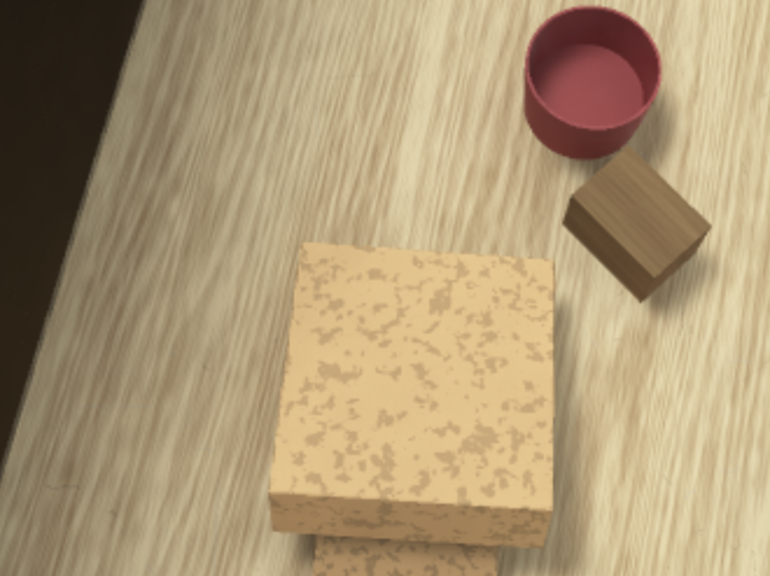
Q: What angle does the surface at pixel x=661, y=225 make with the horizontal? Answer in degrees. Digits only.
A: 0
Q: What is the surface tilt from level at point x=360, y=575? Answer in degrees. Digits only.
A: 0
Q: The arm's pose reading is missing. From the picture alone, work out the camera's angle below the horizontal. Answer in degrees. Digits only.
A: 72
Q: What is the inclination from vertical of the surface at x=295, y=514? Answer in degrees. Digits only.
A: 15
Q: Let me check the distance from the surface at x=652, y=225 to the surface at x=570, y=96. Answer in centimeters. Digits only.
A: 6
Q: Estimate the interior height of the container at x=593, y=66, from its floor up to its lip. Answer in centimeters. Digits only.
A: 2
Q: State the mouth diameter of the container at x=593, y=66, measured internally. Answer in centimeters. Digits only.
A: 4
